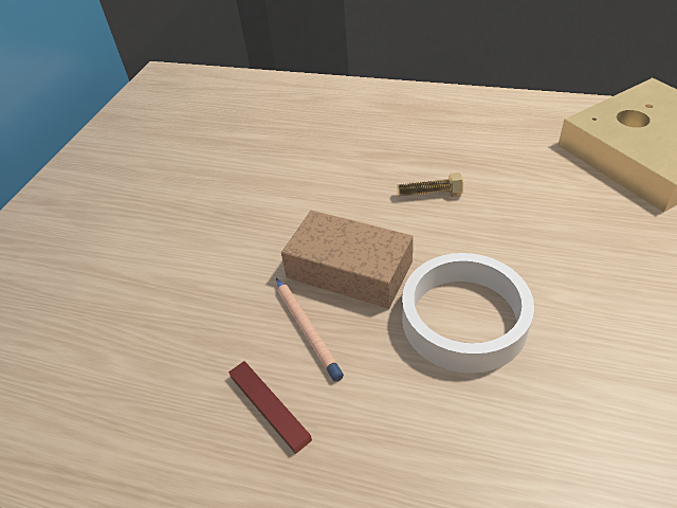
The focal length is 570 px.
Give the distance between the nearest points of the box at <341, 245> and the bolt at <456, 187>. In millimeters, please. 67
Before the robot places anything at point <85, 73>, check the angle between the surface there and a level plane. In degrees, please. 90
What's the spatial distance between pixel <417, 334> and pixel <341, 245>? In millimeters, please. 97
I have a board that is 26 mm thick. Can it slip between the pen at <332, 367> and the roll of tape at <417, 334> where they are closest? Yes
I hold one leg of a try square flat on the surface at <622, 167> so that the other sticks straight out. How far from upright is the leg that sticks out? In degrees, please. 90
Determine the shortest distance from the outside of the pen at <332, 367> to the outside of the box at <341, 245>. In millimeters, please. 7
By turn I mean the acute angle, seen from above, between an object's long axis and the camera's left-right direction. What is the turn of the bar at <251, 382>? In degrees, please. 50
